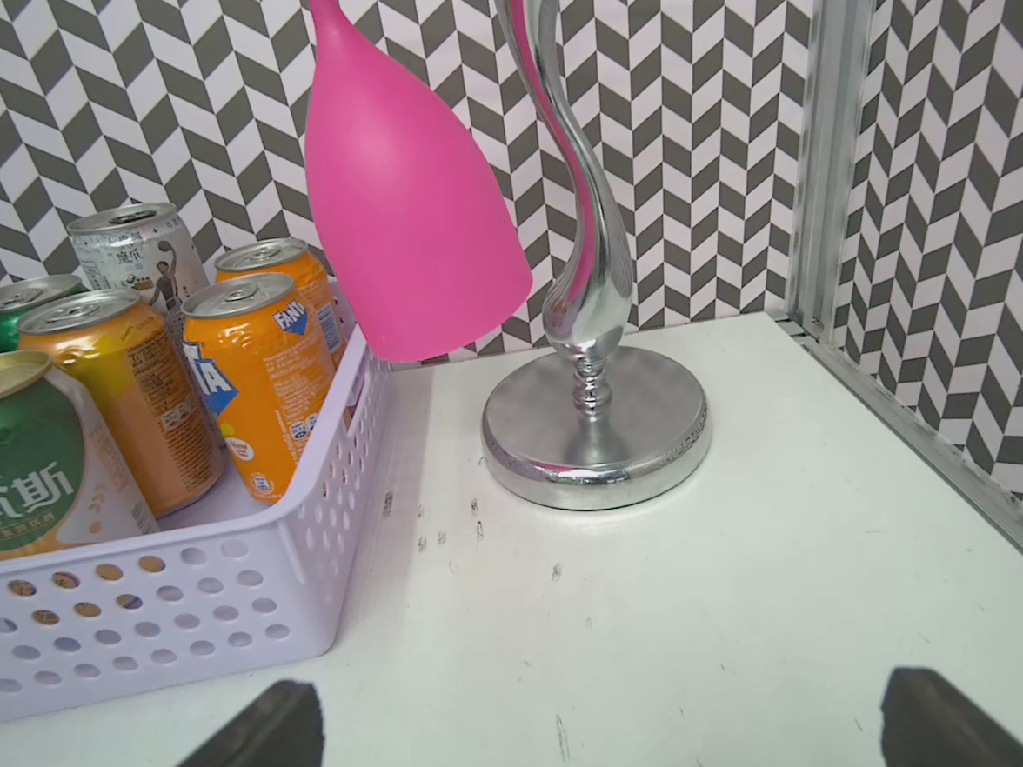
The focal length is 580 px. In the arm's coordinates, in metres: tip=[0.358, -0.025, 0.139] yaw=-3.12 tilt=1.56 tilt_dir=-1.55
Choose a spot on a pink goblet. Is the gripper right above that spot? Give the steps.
Pink goblet: pixel (400, 196)
Spot straight below the gripper: below the picture
Error right in the picture ≈ -0.062 m
Error up in the picture ≈ 0.161 m
Picture right, in the arm's axes = (cos(yaw), sin(yaw)) = (cos(-3.12), sin(-3.12)) = (-1.000, -0.022)
Picture up, in the arm's axes = (-sin(yaw), cos(yaw)) = (0.022, -1.000)
Move = error right · picture right + error up · picture up = -0.062 · (-1.000, -0.022) + 0.161 · (0.022, -1.000) = (0.066, -0.160) m
New position = tip + move = (0.358, -0.025) + (0.066, -0.160) = (0.424, -0.185) m
Distance to move = √(0.066² + (-0.160)²) = 0.173 m
Lined up (within 0.02 m)? 0.173 ≥ 0.02, so no
